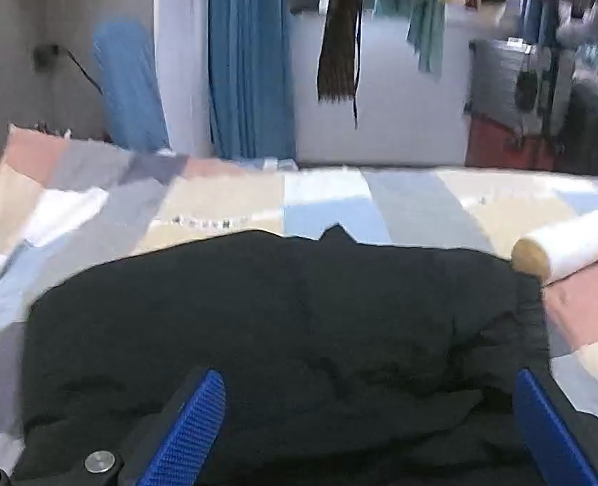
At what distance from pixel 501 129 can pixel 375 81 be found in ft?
2.357

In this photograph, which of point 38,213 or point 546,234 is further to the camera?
point 38,213

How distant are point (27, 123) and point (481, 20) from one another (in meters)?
2.167

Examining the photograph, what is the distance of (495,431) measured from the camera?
276mm

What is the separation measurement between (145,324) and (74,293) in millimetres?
76

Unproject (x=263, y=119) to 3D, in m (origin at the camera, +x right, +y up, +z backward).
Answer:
(-0.192, 0.625, -2.172)

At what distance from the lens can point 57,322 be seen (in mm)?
284

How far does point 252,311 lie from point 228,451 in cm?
9.0

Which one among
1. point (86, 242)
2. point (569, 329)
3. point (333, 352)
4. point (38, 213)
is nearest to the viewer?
point (333, 352)

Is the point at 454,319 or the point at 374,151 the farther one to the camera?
the point at 374,151

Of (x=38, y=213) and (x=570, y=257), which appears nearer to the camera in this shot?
(x=570, y=257)

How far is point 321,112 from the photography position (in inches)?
89.47

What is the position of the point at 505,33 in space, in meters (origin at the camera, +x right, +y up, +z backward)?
(1.074, 1.159, -1.992)

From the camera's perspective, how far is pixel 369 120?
2295 millimetres

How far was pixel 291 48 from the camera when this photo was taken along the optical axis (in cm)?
209.1

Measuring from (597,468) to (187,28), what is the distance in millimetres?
1883

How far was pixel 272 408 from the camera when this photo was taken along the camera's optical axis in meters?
0.253

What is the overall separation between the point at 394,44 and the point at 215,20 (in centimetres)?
92.3

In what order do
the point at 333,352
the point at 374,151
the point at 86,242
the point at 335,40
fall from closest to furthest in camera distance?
1. the point at 333,352
2. the point at 86,242
3. the point at 335,40
4. the point at 374,151

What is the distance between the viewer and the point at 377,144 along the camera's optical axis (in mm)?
2368

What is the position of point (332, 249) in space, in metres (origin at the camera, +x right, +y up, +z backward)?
(0.024, -0.005, -0.316)

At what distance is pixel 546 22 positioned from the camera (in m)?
1.808

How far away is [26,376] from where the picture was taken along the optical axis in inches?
10.77
